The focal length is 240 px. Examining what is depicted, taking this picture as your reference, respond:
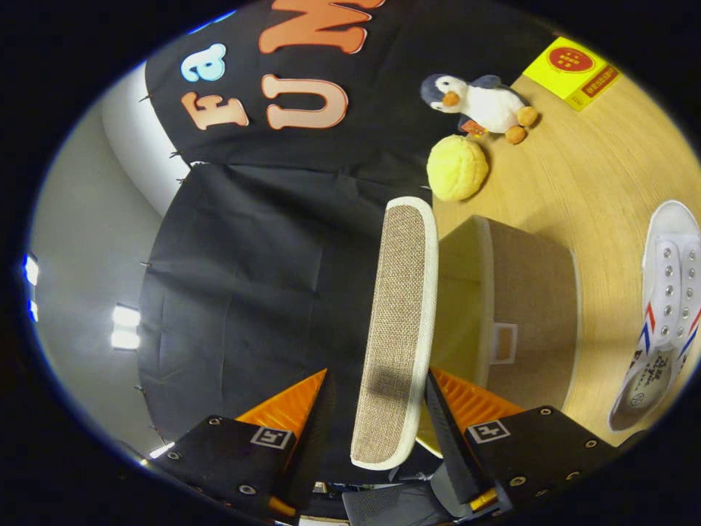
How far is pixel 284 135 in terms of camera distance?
86.5 centimetres

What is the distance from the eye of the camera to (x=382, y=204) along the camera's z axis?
42.65 inches

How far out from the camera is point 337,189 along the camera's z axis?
1080 mm

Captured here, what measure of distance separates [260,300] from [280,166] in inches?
30.33

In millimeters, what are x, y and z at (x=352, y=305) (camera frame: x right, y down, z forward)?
(6, 216, 1045)

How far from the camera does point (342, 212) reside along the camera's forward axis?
1.102m

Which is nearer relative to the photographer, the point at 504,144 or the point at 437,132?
the point at 504,144

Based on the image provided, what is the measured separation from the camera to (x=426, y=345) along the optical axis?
4.47 inches

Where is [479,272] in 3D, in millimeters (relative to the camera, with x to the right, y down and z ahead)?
(105, 8, 176)

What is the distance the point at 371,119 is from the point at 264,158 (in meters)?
0.632

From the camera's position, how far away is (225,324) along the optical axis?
0.956 m

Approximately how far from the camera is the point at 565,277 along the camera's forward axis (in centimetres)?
19.5

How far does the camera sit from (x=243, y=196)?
3.600 feet

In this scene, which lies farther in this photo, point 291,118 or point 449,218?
point 291,118

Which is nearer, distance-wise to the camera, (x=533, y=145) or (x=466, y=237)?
(x=466, y=237)

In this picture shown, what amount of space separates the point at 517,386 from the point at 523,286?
10.4cm

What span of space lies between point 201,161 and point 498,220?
1.523 metres
